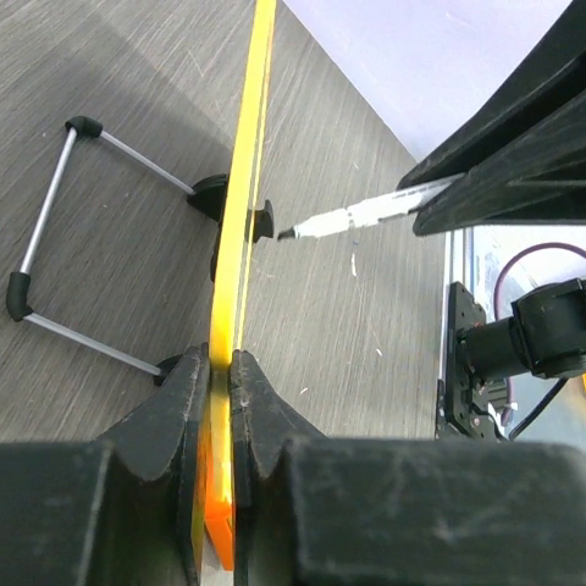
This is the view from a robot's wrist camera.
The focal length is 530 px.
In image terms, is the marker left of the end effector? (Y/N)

N

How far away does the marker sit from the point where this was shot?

20.4 centimetres

